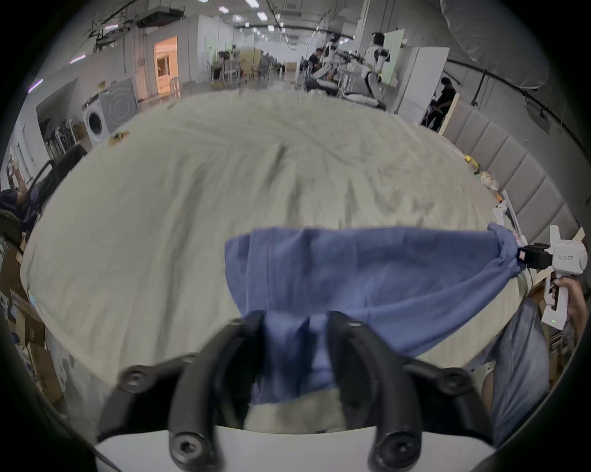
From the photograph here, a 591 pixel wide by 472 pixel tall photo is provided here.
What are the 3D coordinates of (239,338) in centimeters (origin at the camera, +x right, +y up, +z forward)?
(-3.0, -5.4, 7.9)

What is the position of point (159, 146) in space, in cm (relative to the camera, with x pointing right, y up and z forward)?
(-29.4, 19.6, 27.0)

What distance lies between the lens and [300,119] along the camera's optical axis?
1.287 feet

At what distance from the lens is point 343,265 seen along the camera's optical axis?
0.163m

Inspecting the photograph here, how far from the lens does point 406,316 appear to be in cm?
14.0

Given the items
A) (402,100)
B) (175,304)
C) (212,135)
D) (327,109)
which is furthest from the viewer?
(402,100)

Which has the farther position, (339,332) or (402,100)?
(402,100)

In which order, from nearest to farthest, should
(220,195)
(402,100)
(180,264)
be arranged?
(180,264) → (220,195) → (402,100)

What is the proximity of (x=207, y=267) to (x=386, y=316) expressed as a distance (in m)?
0.172

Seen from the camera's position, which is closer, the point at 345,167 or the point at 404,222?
the point at 404,222

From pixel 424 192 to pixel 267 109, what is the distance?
47.0 centimetres

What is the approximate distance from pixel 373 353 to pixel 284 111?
56.1 centimetres

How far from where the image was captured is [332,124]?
39.8cm

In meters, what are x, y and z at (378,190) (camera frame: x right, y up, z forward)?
(0.128, 0.071, 0.246)

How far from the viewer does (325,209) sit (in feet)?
0.673

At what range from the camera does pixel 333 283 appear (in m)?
0.156

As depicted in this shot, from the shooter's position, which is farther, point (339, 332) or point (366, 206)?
point (366, 206)

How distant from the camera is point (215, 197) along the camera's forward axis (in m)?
0.195

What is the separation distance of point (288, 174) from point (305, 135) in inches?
6.16

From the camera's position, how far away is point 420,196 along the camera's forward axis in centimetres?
26.6

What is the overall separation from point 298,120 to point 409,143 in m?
0.389

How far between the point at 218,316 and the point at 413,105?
3.555m

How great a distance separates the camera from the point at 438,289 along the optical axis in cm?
16.1
